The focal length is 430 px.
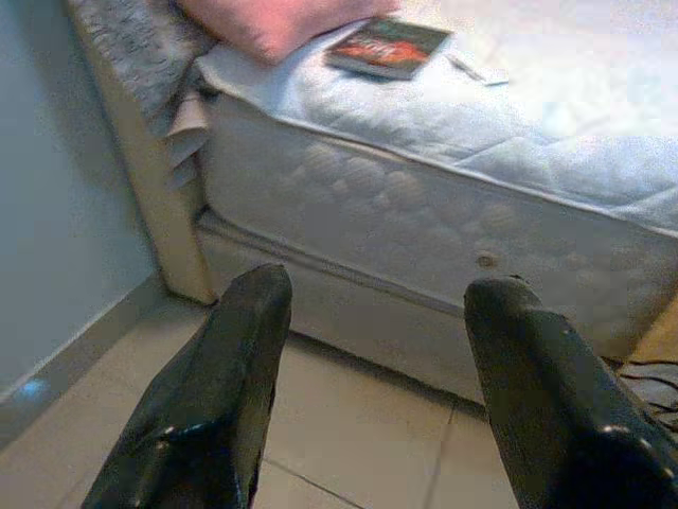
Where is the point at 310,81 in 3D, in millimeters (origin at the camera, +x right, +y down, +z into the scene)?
(-44, -266, 632)

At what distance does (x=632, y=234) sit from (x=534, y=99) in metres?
0.227

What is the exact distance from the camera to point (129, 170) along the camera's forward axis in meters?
0.811

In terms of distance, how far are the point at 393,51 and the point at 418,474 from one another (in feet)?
2.369

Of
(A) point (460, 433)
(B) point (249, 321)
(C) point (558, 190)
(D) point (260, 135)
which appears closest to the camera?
(B) point (249, 321)

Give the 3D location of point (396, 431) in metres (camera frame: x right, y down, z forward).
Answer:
(0.109, 0.330, 0.823)

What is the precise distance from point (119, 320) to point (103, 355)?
0.082 metres

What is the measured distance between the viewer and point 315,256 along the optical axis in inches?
30.23

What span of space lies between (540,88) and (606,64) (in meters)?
0.192

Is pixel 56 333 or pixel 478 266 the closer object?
pixel 478 266

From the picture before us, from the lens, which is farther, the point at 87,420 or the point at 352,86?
the point at 87,420

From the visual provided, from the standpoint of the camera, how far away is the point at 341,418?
840 mm

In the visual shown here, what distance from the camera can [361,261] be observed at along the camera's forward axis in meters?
0.719

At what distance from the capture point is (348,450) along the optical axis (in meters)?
0.799

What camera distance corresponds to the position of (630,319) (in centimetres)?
56.7

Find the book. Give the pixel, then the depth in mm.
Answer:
(388, 48), 661 mm

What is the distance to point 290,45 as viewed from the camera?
64.9cm

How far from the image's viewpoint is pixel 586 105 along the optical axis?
57.6 cm
